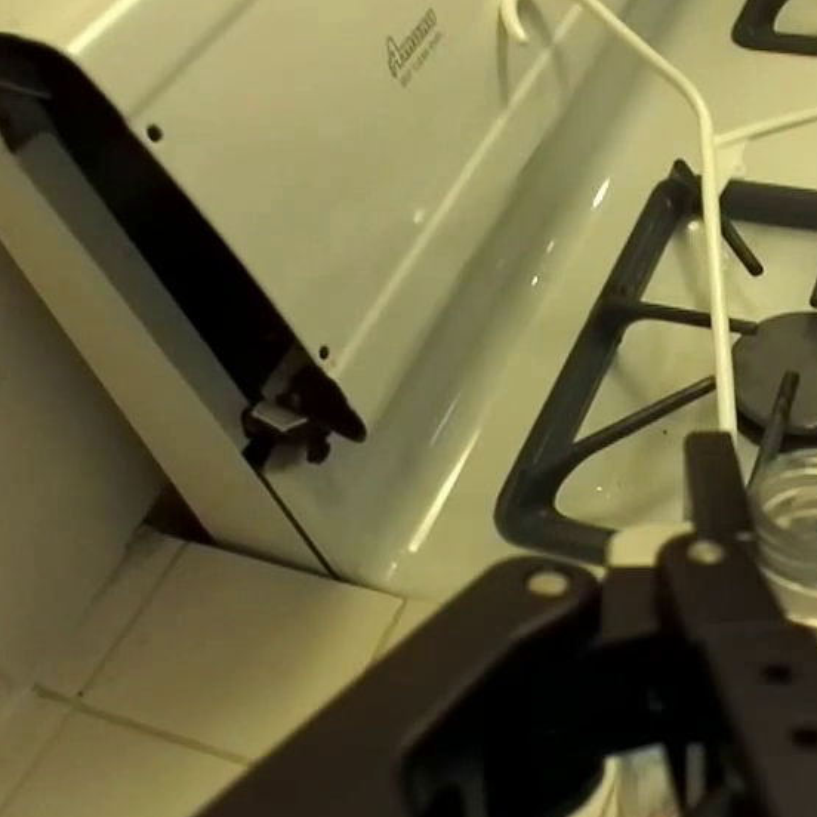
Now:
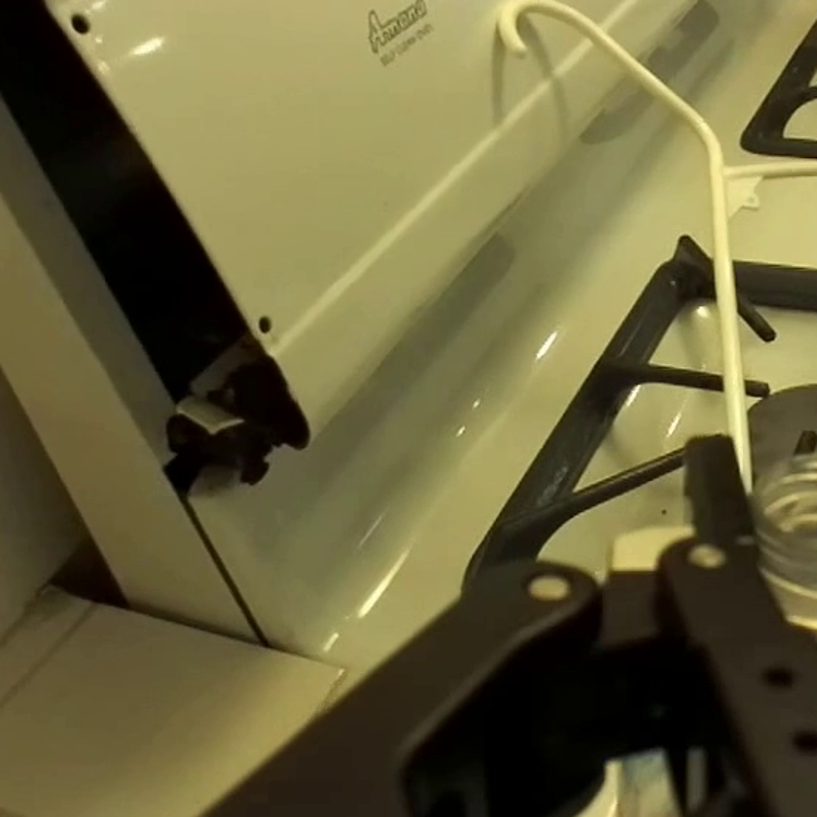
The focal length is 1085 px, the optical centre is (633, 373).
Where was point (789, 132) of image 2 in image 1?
[780, 23]
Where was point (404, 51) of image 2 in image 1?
[420, 66]
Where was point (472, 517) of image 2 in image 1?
[500, 452]
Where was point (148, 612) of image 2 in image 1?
[232, 549]
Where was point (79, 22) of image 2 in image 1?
[153, 132]
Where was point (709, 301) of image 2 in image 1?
[700, 225]
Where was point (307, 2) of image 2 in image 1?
[333, 48]
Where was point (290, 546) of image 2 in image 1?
[349, 497]
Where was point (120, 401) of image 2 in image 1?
[202, 404]
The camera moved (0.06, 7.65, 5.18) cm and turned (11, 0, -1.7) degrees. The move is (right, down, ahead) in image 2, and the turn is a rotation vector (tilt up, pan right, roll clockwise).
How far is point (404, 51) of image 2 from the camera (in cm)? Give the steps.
In image 1: (420, 66)
Lens distortion: small
Corrected for the turn = (420, 66) rotated by (-11, 0, 1.7) degrees = (433, 276)
Shift in y = 276 - 51 = 225 px
Pixels from centre = 276 - 373 = -97 px
Depth = (focal length × move down - pixels from centre × move ahead) / shift = (1085 × 7.65 - (-97) × 5.18) / 225 = (8300.25 - (-502.46)) / 225 = 8802.71 / 225 = 39.1 cm
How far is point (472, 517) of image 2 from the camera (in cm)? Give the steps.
In image 1: (500, 452)
Lens distortion: small
Corrected for the turn = (500, 452) rotated by (-11, 0, 1.7) degrees = (490, 663)
Shift in y = 663 - 517 = 146 px
Pixels from centre = 663 - 373 = 290 px
Depth = (focal length × move down - pixels from centre × move ahead) / shift = (1085 × 7.65 - 290 × 5.18) / 146 = (8300.25 - 1502.2) / 146 = 6798.05 / 146 = 46.6 cm
